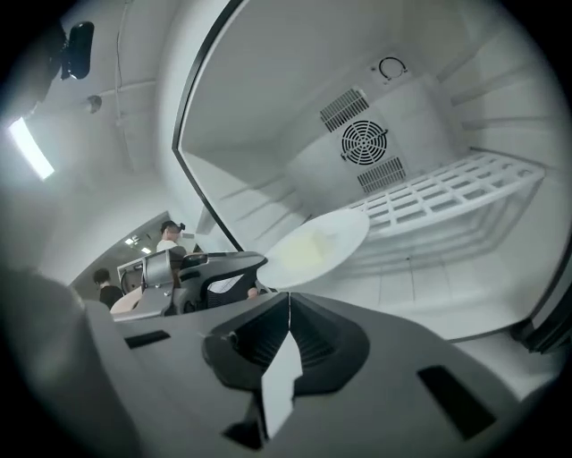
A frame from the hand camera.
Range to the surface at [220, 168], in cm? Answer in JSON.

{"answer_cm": 19.5}

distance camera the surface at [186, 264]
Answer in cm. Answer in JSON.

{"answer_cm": 13.3}

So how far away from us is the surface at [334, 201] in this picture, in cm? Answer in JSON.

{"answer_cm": 30.2}

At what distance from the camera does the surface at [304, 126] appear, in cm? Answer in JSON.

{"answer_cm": 24.2}

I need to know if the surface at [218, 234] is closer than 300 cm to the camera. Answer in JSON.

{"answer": true}

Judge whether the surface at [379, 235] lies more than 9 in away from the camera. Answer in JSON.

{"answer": false}

